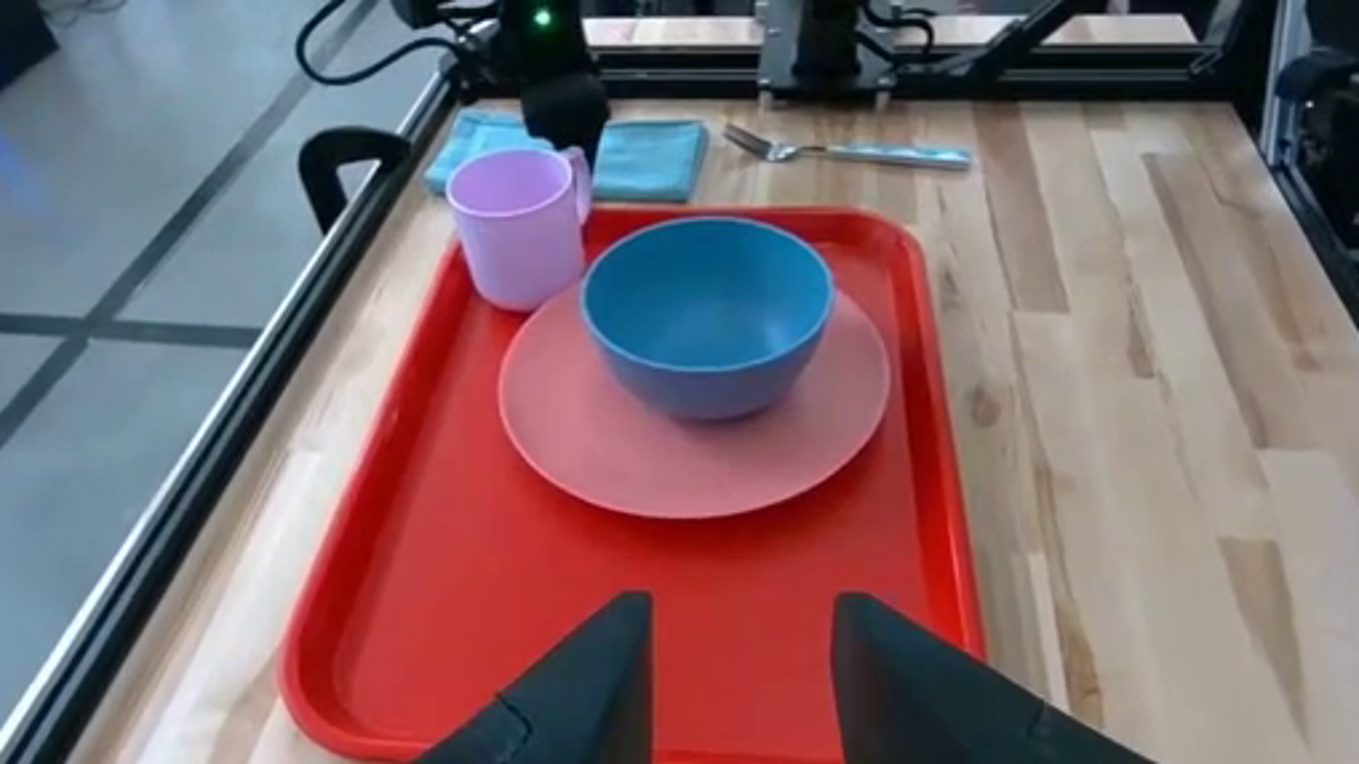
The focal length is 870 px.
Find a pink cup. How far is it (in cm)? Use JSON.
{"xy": [519, 191], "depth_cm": 61.0}
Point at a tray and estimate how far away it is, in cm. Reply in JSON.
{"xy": [471, 562], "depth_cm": 49.1}
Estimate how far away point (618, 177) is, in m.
0.736
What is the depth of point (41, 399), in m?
1.913
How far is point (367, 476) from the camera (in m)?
0.511
